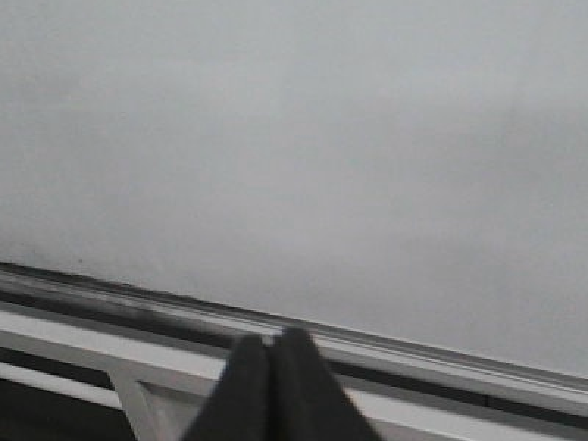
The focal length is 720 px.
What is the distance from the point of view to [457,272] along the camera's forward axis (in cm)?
28.1

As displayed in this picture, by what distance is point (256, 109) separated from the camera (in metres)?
0.26

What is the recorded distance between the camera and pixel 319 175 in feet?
0.89

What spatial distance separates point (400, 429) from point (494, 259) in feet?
0.38

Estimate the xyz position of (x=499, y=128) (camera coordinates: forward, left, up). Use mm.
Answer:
(232, -66, 30)

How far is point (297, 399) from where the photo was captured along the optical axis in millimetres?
91

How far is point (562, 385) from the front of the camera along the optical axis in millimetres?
292

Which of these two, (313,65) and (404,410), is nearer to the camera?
(313,65)

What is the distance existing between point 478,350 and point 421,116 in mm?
117

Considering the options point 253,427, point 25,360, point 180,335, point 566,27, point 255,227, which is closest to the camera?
point 253,427

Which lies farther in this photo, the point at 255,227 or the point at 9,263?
the point at 9,263

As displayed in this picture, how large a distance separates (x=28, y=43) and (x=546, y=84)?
0.19 metres

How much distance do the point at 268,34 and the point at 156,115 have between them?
0.209 ft

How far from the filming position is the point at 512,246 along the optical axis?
0.860 feet

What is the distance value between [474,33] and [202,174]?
12.5 centimetres

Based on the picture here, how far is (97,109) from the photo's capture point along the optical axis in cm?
28.7

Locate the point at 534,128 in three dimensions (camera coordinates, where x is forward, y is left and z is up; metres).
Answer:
(0.228, -0.075, 0.029)

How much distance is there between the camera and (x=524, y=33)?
20.8 cm

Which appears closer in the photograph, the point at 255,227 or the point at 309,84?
the point at 309,84

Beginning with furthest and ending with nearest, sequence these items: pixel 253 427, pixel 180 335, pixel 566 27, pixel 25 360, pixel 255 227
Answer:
pixel 25 360 → pixel 180 335 → pixel 255 227 → pixel 566 27 → pixel 253 427

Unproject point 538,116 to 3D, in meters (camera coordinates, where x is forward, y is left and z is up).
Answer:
(0.224, -0.076, 0.032)

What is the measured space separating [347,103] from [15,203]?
0.621 ft

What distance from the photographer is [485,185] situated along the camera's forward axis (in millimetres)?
248
